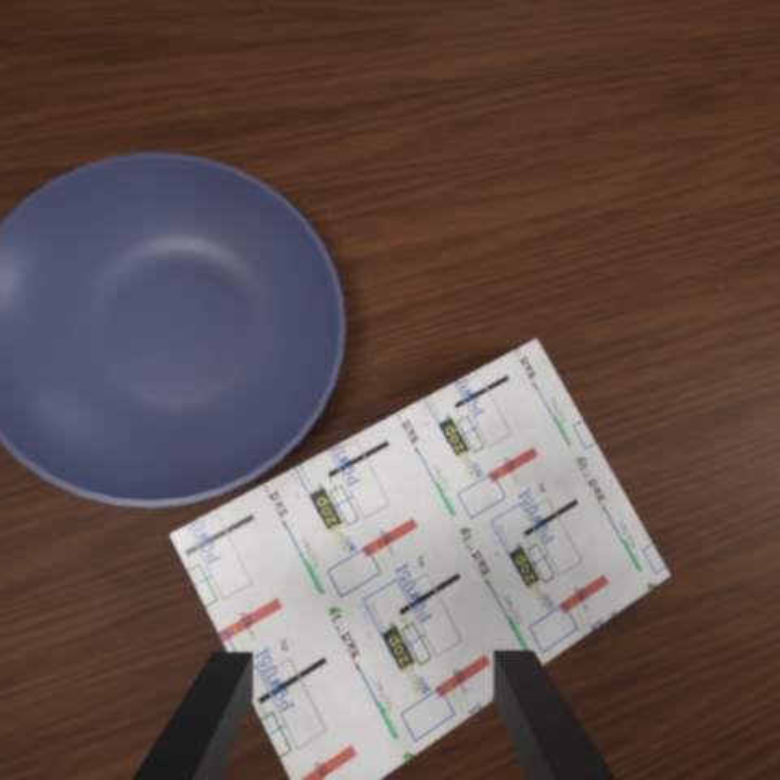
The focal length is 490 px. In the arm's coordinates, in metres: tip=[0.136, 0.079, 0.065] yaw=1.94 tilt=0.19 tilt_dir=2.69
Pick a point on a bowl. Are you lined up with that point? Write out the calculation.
Bowl: at (151, 330)
Where the gripper would land: (347, 593)
Error right in the picture: about -0.105 m
Error up in the picture: about 0.136 m
Picture right, in the arm's axes = (cos(yaw), sin(yaw)) = (cos(1.94), sin(1.94)) = (-0.361, 0.933)
Picture up, in the arm's axes = (-sin(yaw), cos(yaw)) = (-0.933, -0.361)
Move = error right * picture right + error up * picture up = -0.105 * (-0.361, 0.933) + 0.136 * (-0.933, -0.361) = (-0.089, -0.147) m
Target = tip + move = (0.136, 0.079) + (-0.089, -0.147) = (0.047, -0.068) m
Length of the move = sqrt((-0.089)^2 + (-0.147)^2) = 0.172 m
Lined up (within 0.02 m)? 0.172 >= 0.02, so no
